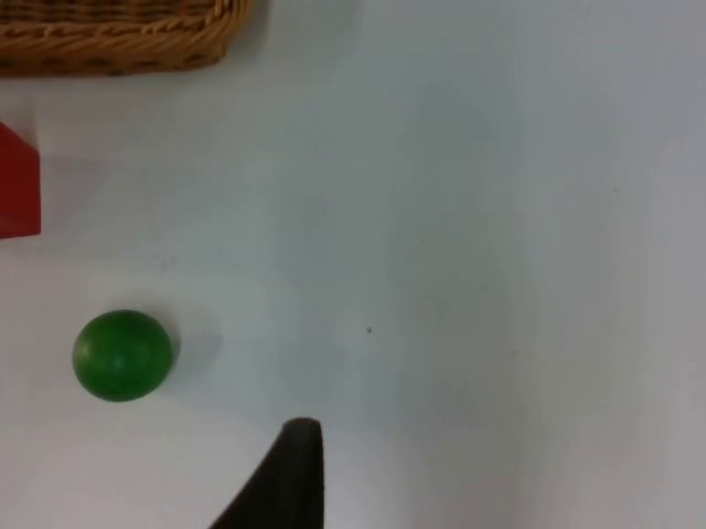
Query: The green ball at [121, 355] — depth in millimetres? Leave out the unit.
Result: 313
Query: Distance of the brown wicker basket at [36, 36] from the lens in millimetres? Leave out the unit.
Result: 317
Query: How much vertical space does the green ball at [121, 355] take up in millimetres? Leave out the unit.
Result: 38
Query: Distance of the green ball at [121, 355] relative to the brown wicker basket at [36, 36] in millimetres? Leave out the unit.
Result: 155
